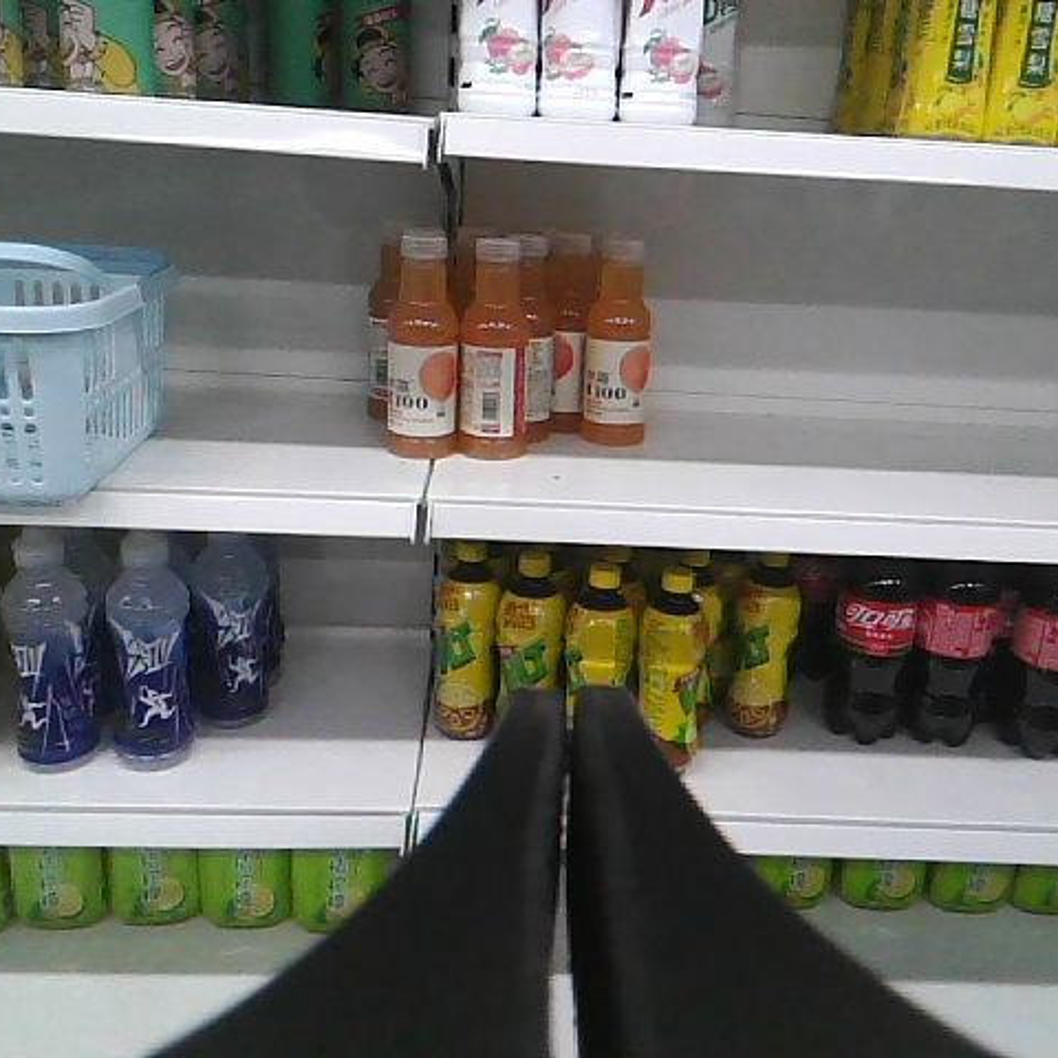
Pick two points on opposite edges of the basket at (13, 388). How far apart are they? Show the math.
Real size ≈ 19.1 cm
Opposite edges: (7, 500), (21, 245)
Size in the image = sqrt((21 - 7)^2 + (500 - 245)^2) = 255 px
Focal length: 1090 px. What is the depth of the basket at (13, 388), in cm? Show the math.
Distance = focal length * real size / size in the image = 1090 * 19.1 / 255 = 81.6 cm
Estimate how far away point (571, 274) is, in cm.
108.5
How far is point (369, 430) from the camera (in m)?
1.080
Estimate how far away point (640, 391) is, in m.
1.077
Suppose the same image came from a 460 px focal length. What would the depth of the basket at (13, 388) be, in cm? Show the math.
Distance = focal length * real size / size in the image = 460 * 19.1 / 255 = 34.5 cm
